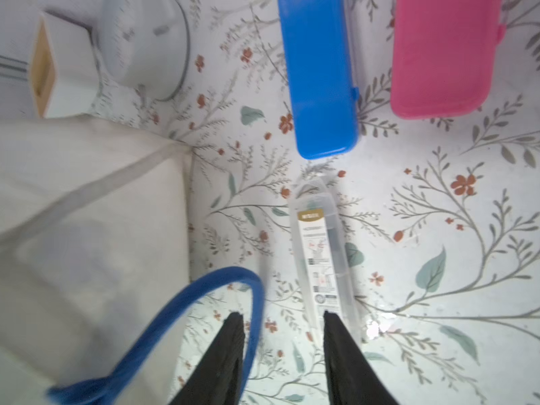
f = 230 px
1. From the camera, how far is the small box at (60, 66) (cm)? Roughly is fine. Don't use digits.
forty centimetres
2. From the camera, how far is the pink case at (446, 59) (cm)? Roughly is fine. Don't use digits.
thirteen centimetres
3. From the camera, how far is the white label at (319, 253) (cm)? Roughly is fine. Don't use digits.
nineteen centimetres
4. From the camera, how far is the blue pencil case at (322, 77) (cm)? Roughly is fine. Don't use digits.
seventeen centimetres
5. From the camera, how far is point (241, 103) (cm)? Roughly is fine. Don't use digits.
twenty-four centimetres
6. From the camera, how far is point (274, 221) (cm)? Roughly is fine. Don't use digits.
twenty-three centimetres
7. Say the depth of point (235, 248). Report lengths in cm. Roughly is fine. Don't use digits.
twenty-seven centimetres
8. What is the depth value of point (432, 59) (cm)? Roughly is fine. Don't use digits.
thirteen centimetres
